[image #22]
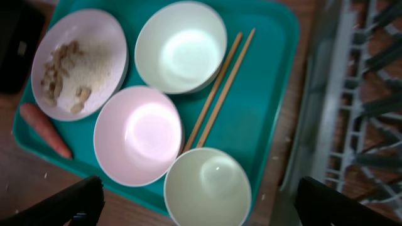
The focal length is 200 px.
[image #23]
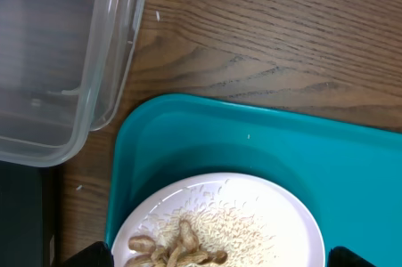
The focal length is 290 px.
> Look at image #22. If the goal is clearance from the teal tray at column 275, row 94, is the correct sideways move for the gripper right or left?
Left.
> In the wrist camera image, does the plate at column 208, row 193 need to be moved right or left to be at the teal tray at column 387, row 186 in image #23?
Right.
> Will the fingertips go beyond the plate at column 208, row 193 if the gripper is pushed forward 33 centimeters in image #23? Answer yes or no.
Yes.
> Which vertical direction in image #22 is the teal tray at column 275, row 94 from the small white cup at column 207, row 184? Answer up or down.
Up.
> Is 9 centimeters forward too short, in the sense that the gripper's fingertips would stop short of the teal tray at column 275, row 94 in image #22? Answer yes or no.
Yes.
